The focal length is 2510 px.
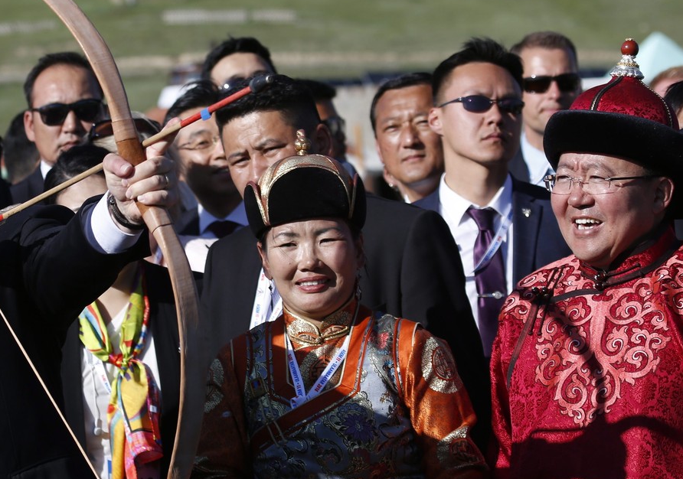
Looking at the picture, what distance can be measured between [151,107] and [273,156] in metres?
49.5

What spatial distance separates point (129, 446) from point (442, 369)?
1.45m

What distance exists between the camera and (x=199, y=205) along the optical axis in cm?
1098

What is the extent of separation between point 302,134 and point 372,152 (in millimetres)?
23479

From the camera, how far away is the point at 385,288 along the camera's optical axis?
280 inches

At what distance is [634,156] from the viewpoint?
586 cm

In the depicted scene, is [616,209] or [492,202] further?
[492,202]

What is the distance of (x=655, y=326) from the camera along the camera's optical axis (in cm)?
570

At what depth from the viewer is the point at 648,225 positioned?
5929 millimetres

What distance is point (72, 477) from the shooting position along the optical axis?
544cm

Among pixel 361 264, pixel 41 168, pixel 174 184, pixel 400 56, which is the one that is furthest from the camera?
pixel 400 56

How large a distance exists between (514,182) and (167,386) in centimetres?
210

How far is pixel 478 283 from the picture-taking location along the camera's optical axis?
27.9ft

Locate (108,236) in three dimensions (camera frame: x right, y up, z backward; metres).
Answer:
(-0.48, 0.01, -5.19)

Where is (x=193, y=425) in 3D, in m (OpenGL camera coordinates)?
(-0.31, -0.39, -5.23)

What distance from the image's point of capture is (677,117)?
743 centimetres

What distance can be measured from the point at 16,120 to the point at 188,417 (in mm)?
9179

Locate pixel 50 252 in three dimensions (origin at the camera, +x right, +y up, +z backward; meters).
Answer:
(-0.63, -0.03, -5.41)

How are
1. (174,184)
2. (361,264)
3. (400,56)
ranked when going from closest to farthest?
(361,264) < (174,184) < (400,56)

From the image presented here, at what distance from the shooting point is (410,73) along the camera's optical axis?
10.9 metres

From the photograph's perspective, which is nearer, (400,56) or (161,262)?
(161,262)

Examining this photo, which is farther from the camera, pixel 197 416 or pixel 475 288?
pixel 475 288

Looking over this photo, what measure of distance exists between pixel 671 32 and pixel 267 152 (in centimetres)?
7065
